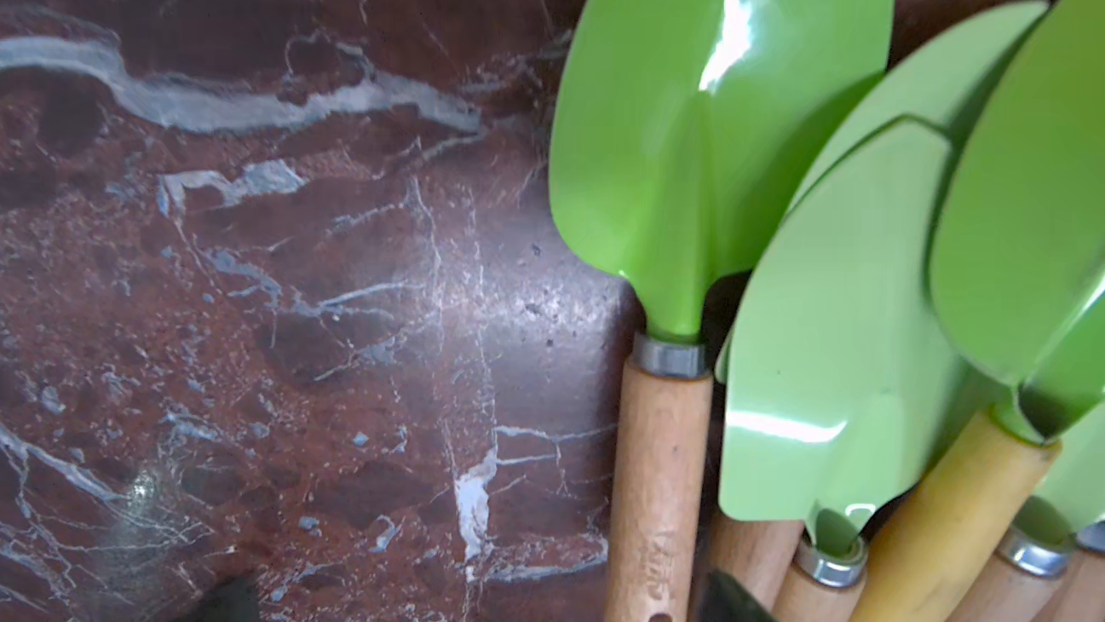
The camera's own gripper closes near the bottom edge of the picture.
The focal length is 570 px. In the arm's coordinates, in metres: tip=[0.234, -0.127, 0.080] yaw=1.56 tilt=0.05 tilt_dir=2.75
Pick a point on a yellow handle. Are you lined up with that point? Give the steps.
Yellow handle: pixel (942, 550)
Going straight down, the gripper lands at: (469, 357)
Gap right in the image: about 0.128 m
Gap up in the image: about -0.043 m
Image right, in the arm's axes = (cos(yaw), sin(yaw)) = (cos(1.56), sin(1.56)) = (0.011, 1.000)
Image up, in the arm's axes = (-sin(yaw), cos(yaw)) = (-1.000, 0.011)
Move = gap right * image right + gap up * image up = 0.128 * (0.011, 1.000) + (-0.043) * (-1.000, 0.011) = (0.044, 0.128) m
New position = tip + move = (0.234, -0.127) + (0.044, 0.128) = (0.278, 0.001) m
Length of the move = sqrt(0.044^2 + 0.128^2) = 0.135 m
Lined up (within 0.02 m)? 0.135 >= 0.02, so no
